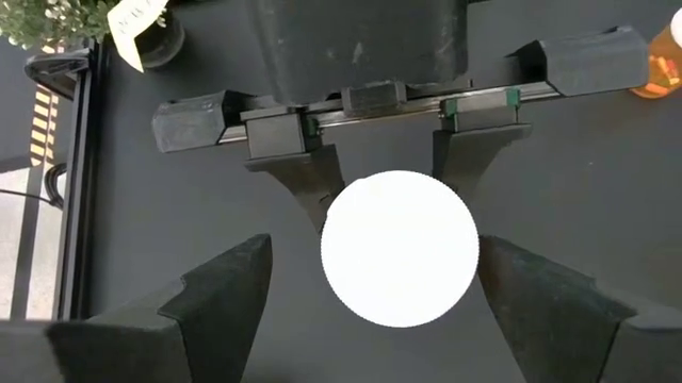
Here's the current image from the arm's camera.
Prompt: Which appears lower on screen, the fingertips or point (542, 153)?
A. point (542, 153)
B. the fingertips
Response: B

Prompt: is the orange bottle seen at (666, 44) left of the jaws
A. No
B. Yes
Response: A

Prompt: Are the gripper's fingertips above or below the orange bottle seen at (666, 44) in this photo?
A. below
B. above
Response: A

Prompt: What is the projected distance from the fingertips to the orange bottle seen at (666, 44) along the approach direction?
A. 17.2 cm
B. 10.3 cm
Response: A

